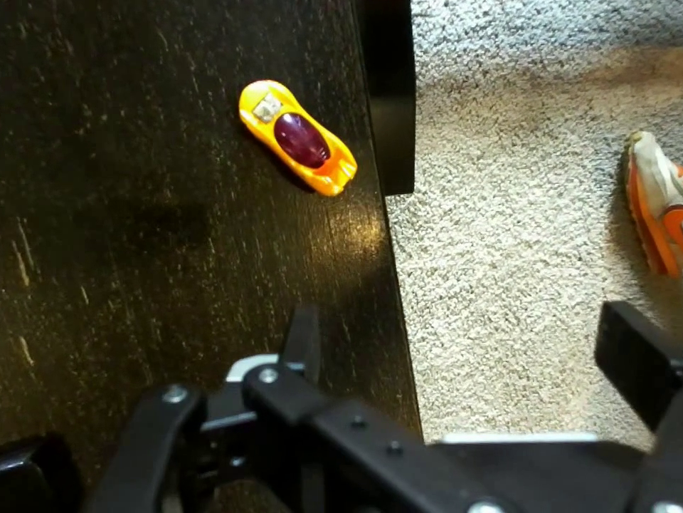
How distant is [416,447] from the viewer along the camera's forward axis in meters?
0.085

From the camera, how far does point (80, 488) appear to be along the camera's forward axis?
0.283 meters

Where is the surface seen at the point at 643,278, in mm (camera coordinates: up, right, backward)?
(-43, 583, -986)

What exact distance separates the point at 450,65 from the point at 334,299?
59.2 cm

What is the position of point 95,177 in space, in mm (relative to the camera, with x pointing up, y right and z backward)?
(40, -124, -269)

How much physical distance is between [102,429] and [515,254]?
73.3 centimetres

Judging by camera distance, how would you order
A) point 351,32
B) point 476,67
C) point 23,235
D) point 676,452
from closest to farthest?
point 676,452
point 23,235
point 351,32
point 476,67

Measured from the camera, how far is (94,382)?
0.279m

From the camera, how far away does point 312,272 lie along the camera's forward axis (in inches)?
12.42

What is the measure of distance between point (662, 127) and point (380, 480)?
3.603 feet

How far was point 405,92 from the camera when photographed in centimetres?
61.6

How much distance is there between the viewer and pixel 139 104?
273 mm

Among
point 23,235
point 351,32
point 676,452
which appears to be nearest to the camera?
point 676,452

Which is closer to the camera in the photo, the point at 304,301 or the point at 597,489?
the point at 597,489

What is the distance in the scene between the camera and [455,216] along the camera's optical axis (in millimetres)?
826

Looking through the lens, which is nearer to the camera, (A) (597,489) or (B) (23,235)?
(A) (597,489)

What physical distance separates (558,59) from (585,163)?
184 mm

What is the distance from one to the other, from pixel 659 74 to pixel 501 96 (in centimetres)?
35.2

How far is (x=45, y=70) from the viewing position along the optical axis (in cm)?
25.7

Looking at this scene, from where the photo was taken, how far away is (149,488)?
84 mm

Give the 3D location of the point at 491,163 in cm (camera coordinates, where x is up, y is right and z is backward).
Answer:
(15.0, 24.4, -83.7)

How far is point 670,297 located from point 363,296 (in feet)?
3.098
